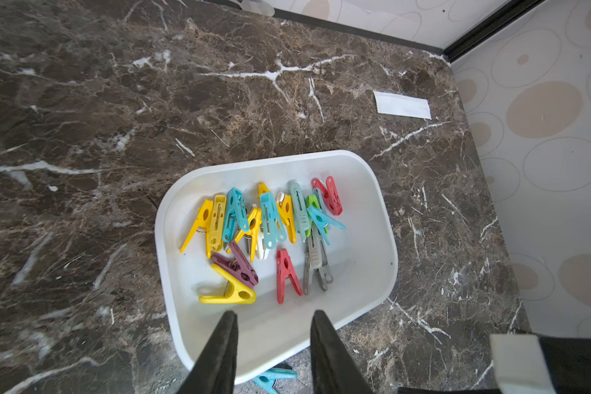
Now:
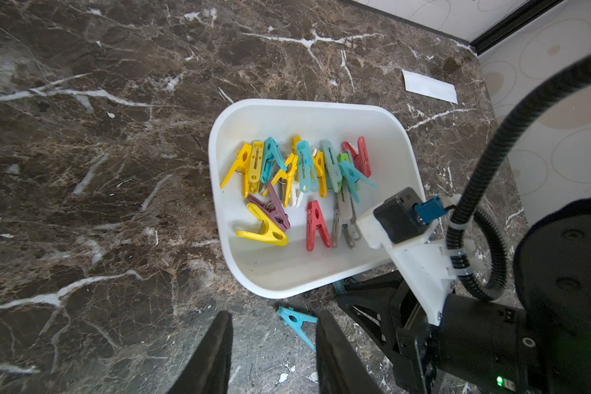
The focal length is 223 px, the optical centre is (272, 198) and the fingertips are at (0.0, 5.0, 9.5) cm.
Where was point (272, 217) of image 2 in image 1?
[238, 275]
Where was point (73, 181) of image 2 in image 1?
[12, 271]
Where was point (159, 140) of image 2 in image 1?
[110, 208]
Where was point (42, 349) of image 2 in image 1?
out of view
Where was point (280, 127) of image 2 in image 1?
[243, 178]
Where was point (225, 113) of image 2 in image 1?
[177, 184]
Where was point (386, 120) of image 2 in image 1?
[351, 161]
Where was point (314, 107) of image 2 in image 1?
[273, 164]
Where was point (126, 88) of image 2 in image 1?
[69, 155]
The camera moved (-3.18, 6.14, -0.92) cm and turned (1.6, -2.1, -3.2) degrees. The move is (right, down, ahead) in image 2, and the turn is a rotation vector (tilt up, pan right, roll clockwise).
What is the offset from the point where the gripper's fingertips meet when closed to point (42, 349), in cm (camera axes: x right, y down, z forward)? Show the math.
Same point in image 1: out of view, so can't triangulate
Depth ≈ 16.6 cm
Right of the camera ≈ -17.3 cm
Down from the camera ≈ 10.6 cm
Offset = (right, down, depth) - fingertips = (-17.3, 10.6, 16.6) - (0.0, 5.0, 9.5) = (-17.3, 5.6, 7.1) cm
If I closed now, would that point be between the fingertips? no
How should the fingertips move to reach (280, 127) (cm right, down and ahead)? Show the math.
Same point in image 1: (243, 178)
Lens distortion: small
Without the rotation = (243, 178) rotated by (-1.6, 2.1, 3.2) degrees = (252, 183)
Disparity in y = 183 - 127 = 56 px
Pixels from centre = 183 - 198 = -15 px
Depth = (focal length · move down - pixels from centre · move ahead) / disparity = (223 · 6.14 - (-15) · (-0.92)) / 56 = (1369.22 - 13.8) / 56 = 1355.42 / 56 = 24.2 cm
Right of the camera ≈ 0.8 cm
Down from the camera ≈ -7.3 cm
Offset = (right, down, depth) - fingertips = (0.8, -7.3, 24.2) - (0.0, 5.0, 9.5) = (0.8, -12.3, 14.7) cm
If I closed now, would that point be between the fingertips? no
